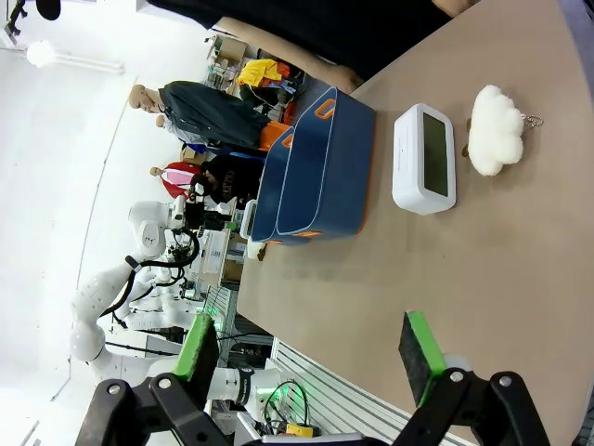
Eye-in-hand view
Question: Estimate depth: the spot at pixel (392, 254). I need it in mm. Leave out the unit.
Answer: 493

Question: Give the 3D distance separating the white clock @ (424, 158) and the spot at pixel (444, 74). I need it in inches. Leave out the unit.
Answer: 7.2

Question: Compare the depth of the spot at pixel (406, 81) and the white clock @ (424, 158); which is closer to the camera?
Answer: white clock @ (424, 158)

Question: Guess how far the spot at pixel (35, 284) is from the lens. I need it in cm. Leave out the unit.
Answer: 404.8

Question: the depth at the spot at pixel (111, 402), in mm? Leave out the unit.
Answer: 93

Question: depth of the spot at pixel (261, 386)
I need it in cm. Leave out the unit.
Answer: 103.7

